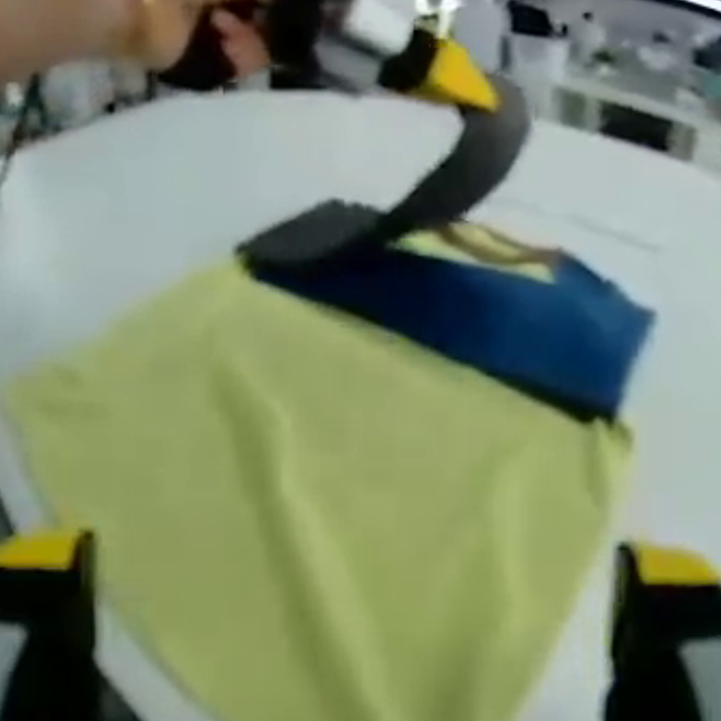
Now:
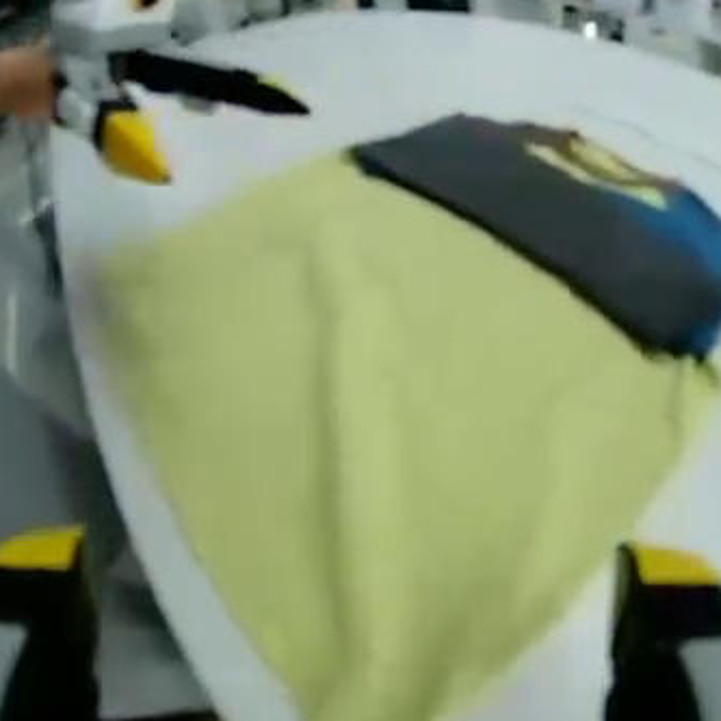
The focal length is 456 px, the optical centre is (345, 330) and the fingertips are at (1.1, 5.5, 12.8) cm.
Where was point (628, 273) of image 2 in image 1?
[527, 349]
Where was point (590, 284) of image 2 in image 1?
[491, 365]
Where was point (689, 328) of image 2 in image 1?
[594, 392]
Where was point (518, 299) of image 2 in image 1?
[427, 393]
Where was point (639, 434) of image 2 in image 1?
[565, 502]
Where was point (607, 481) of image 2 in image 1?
[546, 551]
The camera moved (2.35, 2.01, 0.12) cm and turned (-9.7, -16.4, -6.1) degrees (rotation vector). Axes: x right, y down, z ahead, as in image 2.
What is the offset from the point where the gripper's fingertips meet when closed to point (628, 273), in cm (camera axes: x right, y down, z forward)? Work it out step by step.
Match in image 1: (527, 349)
Lens distortion: too large to triangulate
Depth by eye: about 23.8 cm
Right of the camera: about 17.3 cm
Down from the camera: about -3.5 cm
Offset = (right, down, depth) - fingertips = (17.3, -3.5, 23.8) - (1.1, 5.5, 12.8) = (16.2, -9.0, 11.0) cm
If I closed now, would that point be between the fingertips? no
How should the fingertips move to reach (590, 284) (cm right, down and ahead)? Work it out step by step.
Match in image 1: (491, 365)
Lens distortion: too large to triangulate
Depth by eye: about 23.7 cm
Right of the camera: about 14.2 cm
Down from the camera: about -2.7 cm
Offset = (right, down, depth) - fingertips = (14.2, -2.7, 23.7) - (1.1, 5.5, 12.8) = (13.1, -8.2, 10.9) cm
If I closed now, would that point be between the fingertips? no
